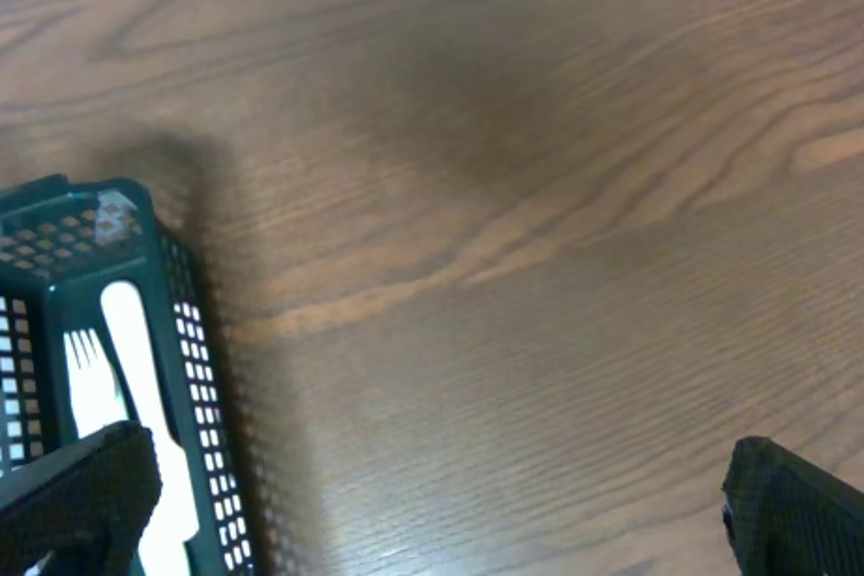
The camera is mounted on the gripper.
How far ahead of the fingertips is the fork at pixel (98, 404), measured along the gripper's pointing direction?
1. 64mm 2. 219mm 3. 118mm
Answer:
2
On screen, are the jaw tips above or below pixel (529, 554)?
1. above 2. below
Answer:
1
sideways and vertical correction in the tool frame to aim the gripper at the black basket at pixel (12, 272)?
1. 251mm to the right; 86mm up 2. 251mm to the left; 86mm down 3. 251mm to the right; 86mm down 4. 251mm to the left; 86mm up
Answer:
2
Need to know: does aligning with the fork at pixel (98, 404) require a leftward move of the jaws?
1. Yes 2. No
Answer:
1
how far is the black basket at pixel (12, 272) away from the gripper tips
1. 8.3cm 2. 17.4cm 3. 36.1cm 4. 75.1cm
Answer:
3
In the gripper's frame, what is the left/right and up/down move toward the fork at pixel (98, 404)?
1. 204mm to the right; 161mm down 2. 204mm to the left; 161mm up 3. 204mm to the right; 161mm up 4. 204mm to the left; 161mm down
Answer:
4
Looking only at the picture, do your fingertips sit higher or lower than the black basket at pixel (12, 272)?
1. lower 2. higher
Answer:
1
